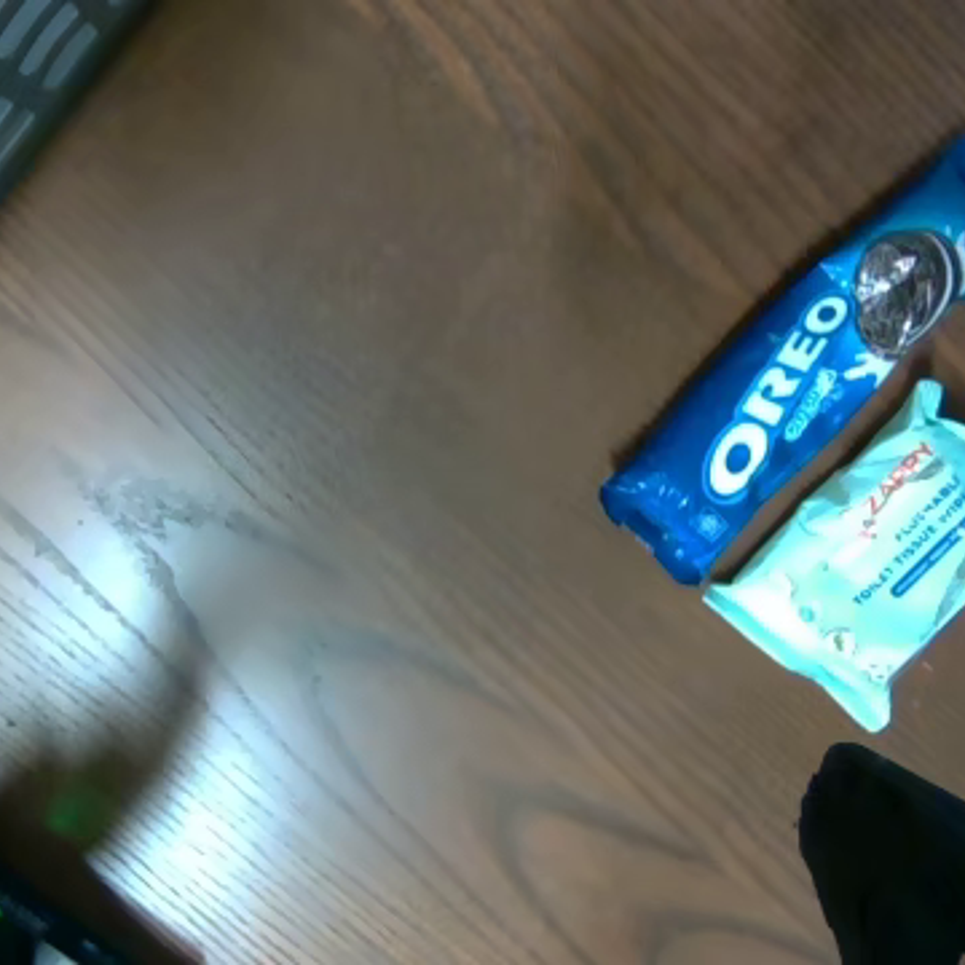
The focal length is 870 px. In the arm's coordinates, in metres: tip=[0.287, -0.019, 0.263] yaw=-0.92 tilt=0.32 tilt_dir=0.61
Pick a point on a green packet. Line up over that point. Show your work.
Green packet: at (934, 513)
Where the gripper would land: (373, 474)
Gap right in the image ≈ 0.225 m
Gap up in the image ≈ -0.010 m
Image right, in the arm's axes = (cos(yaw), sin(yaw)) = (cos(-0.92), sin(-0.92)) = (0.606, -0.796)
Image up, in the arm's axes = (-sin(yaw), cos(yaw)) = (0.796, 0.606)
Move = gap right × image right + gap up × image up = 0.225 × (0.606, -0.796) + (-0.010) × (0.796, 0.606) = (0.128, -0.185) m
Goal = tip + move = (0.287, -0.019) + (0.128, -0.185) = (0.415, -0.204) m
Distance to move = √(0.128² + (-0.185)²) = 0.225 m
Already lined up (within 0.02 m)? 0.225 ≥ 0.02, so no
